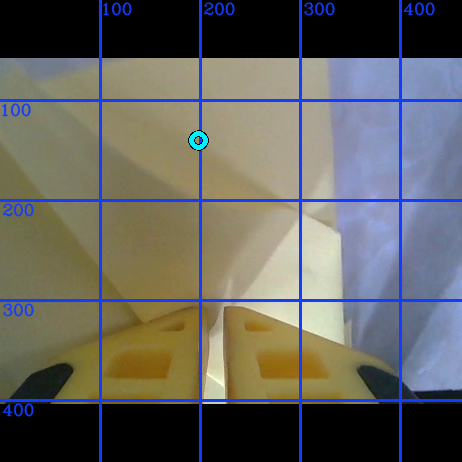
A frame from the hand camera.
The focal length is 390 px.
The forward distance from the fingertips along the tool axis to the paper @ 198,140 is eight millimetres.
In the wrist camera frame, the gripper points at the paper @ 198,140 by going up.
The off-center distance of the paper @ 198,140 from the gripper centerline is three millimetres left.
